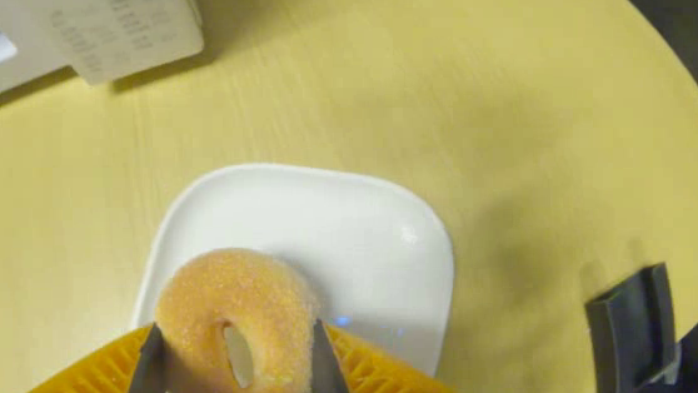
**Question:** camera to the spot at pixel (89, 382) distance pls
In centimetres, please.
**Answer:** 8.3 centimetres

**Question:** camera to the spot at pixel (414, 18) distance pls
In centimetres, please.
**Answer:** 23.2 centimetres

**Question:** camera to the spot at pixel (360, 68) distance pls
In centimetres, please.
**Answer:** 21.6 centimetres

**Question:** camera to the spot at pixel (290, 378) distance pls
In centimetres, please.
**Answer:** 11.8 centimetres

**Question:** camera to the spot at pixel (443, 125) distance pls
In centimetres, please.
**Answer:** 20.5 centimetres

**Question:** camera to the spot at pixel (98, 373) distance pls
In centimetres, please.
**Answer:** 8.8 centimetres

